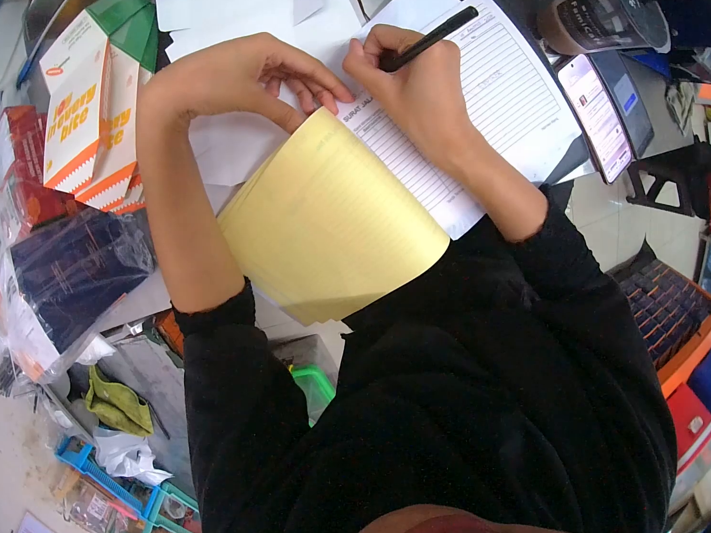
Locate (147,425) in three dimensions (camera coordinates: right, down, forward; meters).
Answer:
(-0.464, 0.366, 0.464)

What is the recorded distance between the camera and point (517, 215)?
0.21 metres

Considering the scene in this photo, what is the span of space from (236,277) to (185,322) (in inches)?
2.83

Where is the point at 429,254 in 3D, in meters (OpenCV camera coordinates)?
(0.064, -0.010, 0.245)

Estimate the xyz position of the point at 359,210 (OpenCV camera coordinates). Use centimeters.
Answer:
(0.4, -4.4, 22.9)

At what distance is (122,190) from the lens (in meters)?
0.19

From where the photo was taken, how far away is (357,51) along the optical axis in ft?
0.58

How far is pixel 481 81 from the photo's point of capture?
0.662 feet

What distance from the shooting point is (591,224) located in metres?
1.03

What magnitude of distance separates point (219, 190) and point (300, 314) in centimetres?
16.3

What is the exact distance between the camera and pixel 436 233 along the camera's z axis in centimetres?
24.4

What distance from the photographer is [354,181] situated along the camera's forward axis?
21.8 centimetres

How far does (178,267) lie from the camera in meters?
0.21

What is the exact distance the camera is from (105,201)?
0.628ft
